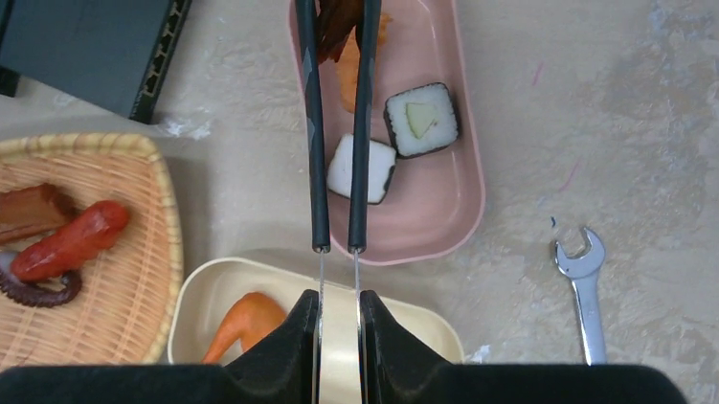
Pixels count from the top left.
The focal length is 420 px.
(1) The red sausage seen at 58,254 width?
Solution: around 2.8 centimeters
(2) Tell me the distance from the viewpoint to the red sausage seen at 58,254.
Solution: around 27.9 centimeters
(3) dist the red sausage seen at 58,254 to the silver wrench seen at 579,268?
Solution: around 35.9 centimeters
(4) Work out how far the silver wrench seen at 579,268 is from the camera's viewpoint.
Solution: around 29.0 centimeters
